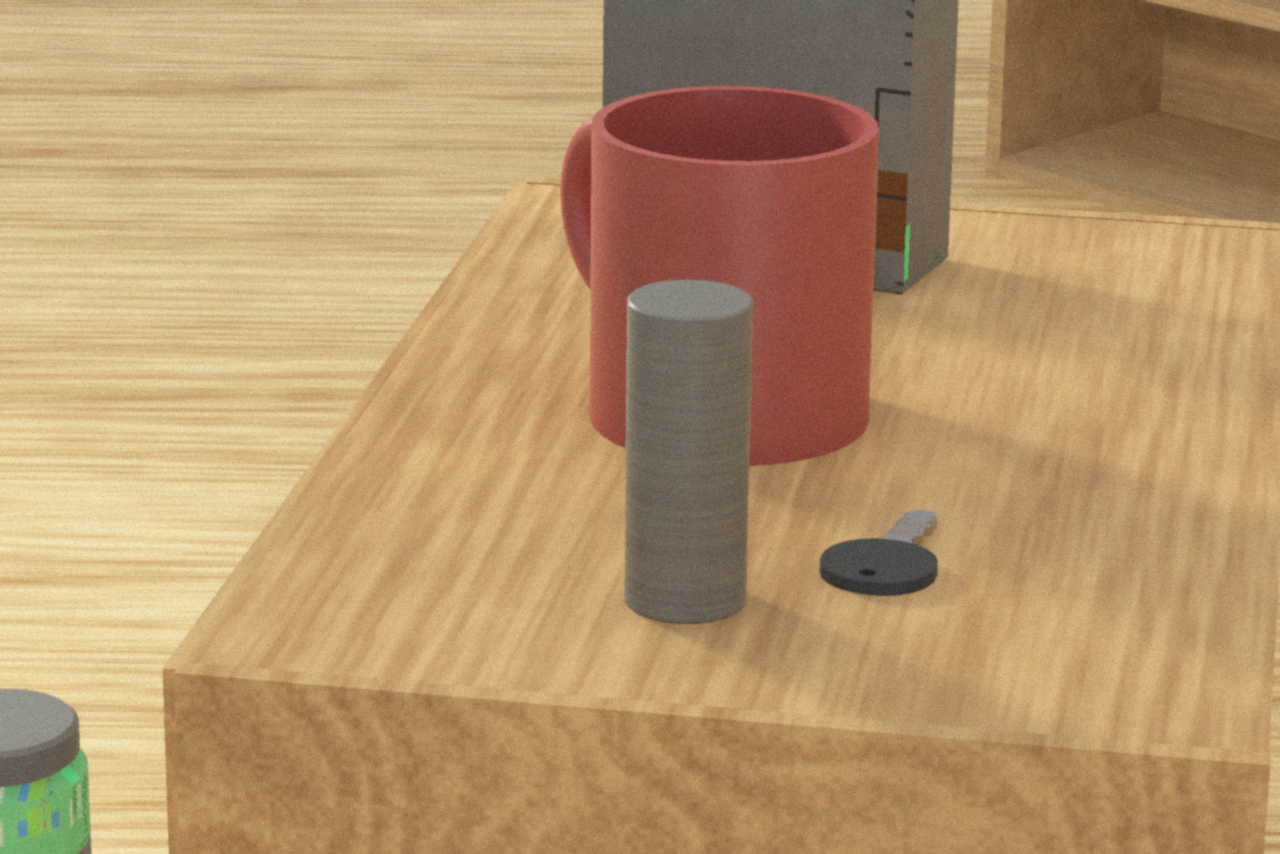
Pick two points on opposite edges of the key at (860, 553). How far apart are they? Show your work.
Physical size ≈ 2.5 cm
Endpoints: (822, 554), (931, 552)
Size in the image = sqrt((931 - 822)^2 + (554 - 552)^2) = 109 px
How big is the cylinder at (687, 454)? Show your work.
Physical size ≈ 7.5 cm
Endpoints: (685, 623), (690, 280)
Size in the image = sqrt((690 - 685)^2 + (623 - 280)^2) = 343 px
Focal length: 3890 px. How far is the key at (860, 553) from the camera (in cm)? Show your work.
Depth = focal length * physical size / size in the image = 3890 * 2.5 / 109 = 89.2 cm
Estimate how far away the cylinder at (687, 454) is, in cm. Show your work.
Depth = focal length * physical size / size in the image = 3890 * 7.5 / 343 = 85.1 cm
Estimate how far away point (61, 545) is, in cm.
196.6
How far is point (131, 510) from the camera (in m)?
2.012
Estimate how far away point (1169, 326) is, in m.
1.050
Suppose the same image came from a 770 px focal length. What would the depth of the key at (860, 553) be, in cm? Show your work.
Depth = focal length * physical size / size in the image = 770 * 2.5 / 109 = 17.7 cm
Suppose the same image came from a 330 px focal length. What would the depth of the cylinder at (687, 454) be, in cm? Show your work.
Depth = focal length * physical size / size in the image = 330 * 7.5 / 343 = 7.2 cm
